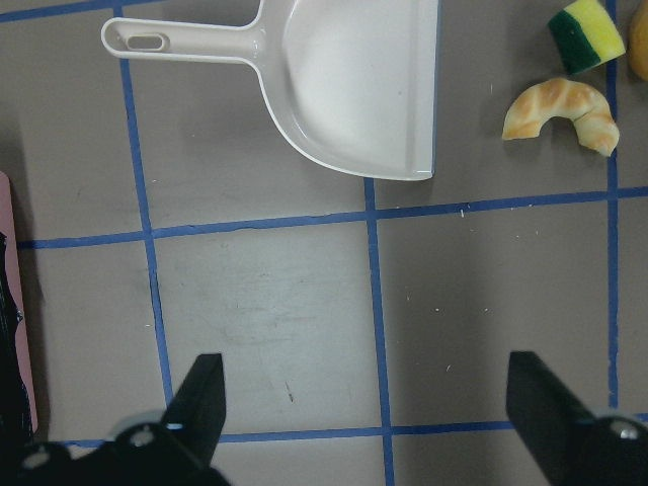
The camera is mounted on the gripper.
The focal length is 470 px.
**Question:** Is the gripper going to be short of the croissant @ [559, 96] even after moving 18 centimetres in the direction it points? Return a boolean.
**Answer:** True

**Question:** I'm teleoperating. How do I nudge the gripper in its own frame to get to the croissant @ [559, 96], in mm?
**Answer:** right by 189, up by 112 and forward by 306

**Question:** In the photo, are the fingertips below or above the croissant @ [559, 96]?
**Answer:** Below

